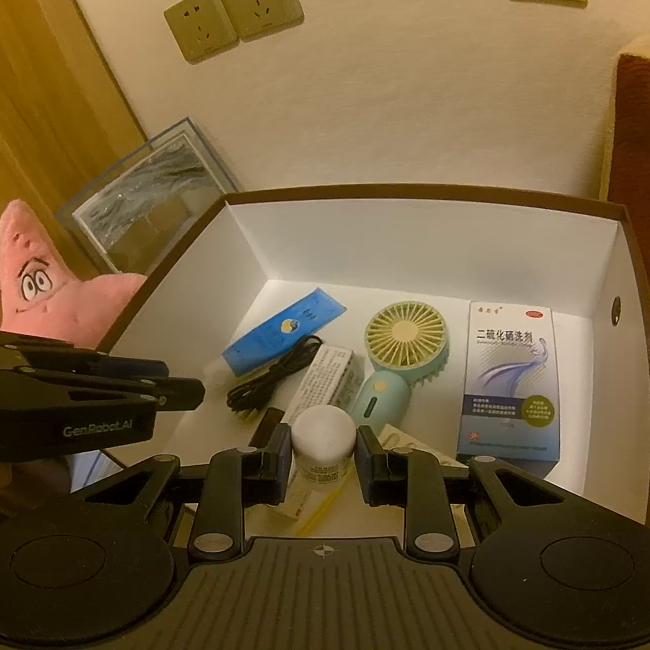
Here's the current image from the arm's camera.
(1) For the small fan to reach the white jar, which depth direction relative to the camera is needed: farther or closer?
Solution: closer
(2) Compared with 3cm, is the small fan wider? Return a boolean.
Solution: True
